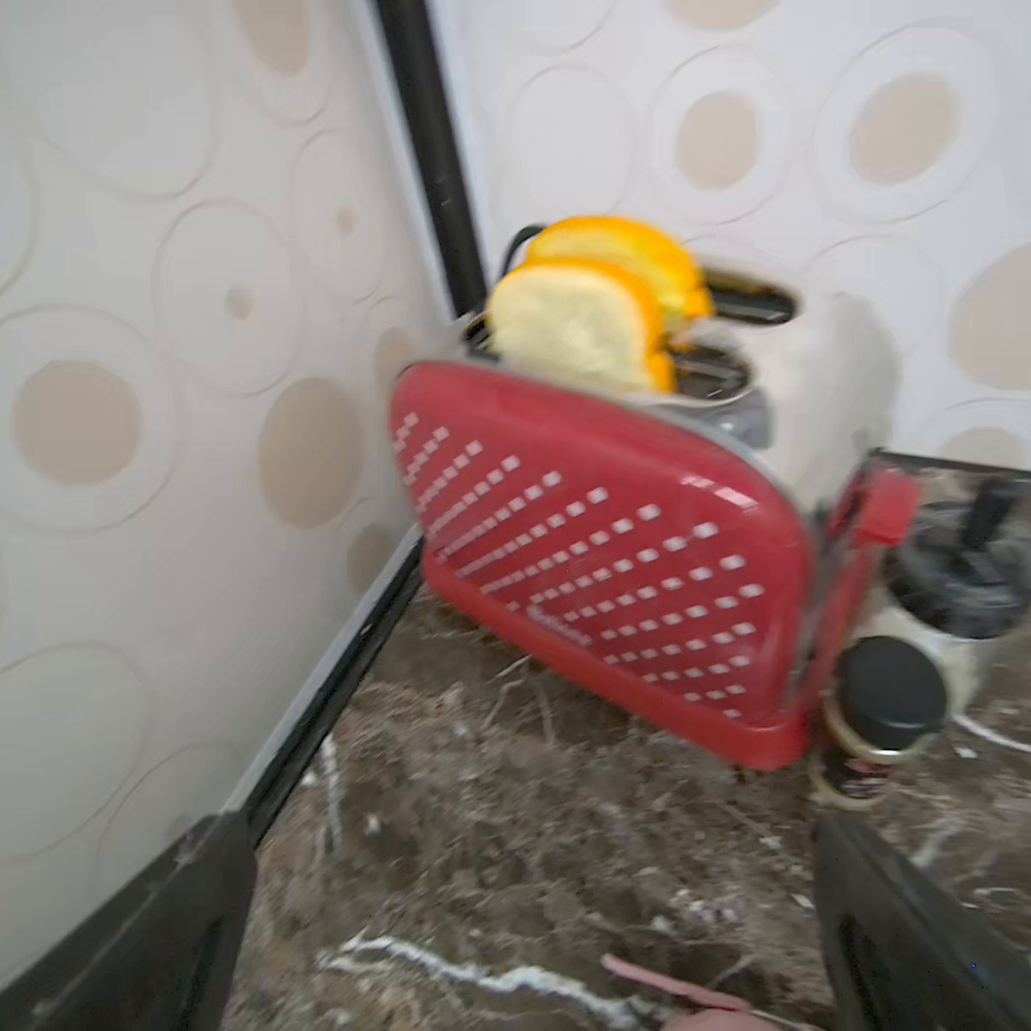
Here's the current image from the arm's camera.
The width across the black cap at (891,689) works out to 4cm.
